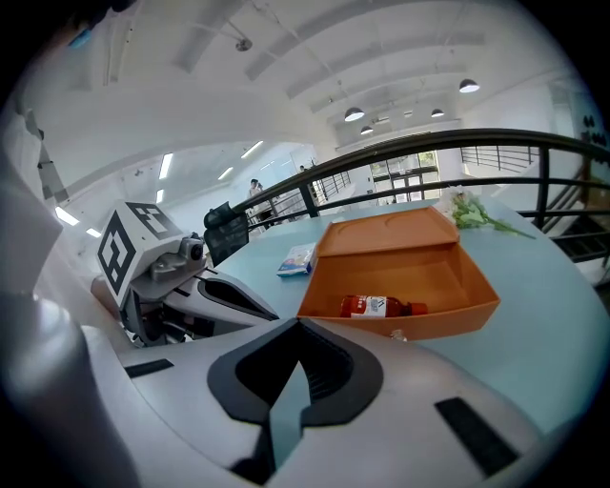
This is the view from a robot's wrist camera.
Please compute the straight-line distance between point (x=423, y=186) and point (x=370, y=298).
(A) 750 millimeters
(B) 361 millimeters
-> A
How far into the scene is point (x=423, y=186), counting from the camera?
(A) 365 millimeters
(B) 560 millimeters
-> B
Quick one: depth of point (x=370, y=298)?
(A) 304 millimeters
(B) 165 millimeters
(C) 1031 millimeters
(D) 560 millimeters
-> B
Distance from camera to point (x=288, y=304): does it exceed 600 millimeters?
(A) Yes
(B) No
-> B
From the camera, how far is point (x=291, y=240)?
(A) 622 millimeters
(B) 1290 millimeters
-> A
